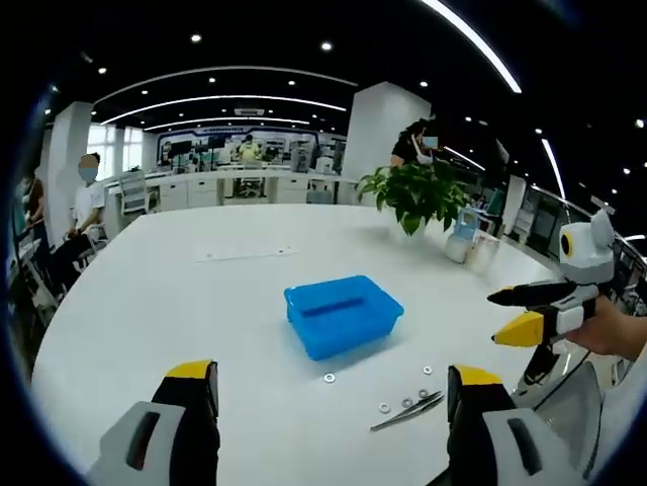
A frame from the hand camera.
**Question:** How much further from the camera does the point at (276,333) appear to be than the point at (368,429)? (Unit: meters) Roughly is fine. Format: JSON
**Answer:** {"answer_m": 0.12}

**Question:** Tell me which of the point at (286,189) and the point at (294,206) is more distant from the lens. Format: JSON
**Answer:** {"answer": "point at (286,189)"}

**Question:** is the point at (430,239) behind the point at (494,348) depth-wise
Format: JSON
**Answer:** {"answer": true}

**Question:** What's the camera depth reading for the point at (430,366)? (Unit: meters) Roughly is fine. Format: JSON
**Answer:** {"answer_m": 0.29}

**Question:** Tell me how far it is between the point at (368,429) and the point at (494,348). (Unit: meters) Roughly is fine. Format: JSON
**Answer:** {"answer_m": 0.32}

